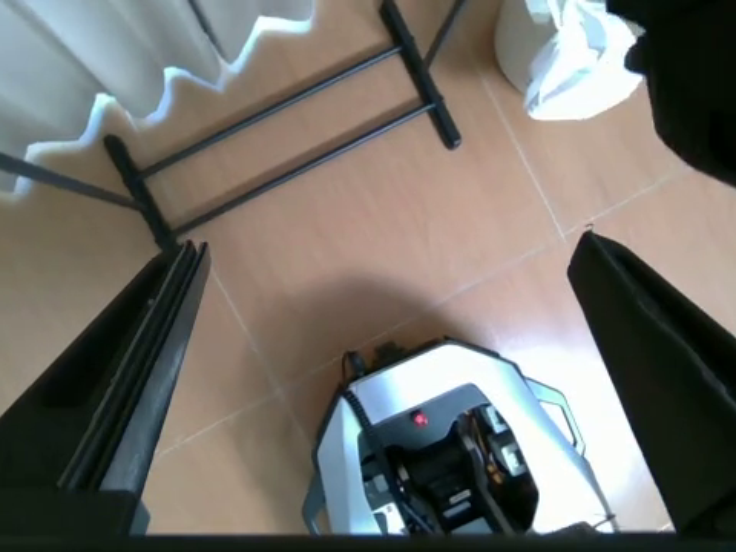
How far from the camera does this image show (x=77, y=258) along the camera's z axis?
1.230 metres

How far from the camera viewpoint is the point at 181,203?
1.245m

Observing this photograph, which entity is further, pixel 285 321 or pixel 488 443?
pixel 285 321

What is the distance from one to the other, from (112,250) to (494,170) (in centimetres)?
98.8

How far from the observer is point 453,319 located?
1.307m

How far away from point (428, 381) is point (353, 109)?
2.290 ft

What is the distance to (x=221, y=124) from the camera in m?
1.252

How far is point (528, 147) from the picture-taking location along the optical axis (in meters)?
1.317

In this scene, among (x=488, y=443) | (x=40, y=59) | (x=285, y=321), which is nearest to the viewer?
(x=40, y=59)

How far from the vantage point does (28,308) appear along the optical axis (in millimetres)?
1220

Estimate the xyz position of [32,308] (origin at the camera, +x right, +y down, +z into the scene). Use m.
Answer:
(-0.833, 0.082, 1.221)

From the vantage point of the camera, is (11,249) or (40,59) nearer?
(40,59)

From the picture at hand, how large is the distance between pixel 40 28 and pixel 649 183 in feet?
4.553

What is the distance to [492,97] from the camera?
1.308 metres

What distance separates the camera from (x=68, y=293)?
48.33 inches

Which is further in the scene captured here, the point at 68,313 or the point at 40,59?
the point at 68,313

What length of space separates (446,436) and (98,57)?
1010mm

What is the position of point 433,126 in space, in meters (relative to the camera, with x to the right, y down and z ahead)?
(0.166, -0.384, 1.295)

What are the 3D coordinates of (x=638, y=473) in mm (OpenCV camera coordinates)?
(716, 522, 1348)

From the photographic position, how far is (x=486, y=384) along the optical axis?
1056mm

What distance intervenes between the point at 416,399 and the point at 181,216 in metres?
0.722

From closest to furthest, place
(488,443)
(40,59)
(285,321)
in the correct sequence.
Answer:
(40,59) → (488,443) → (285,321)

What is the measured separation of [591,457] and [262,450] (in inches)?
33.79
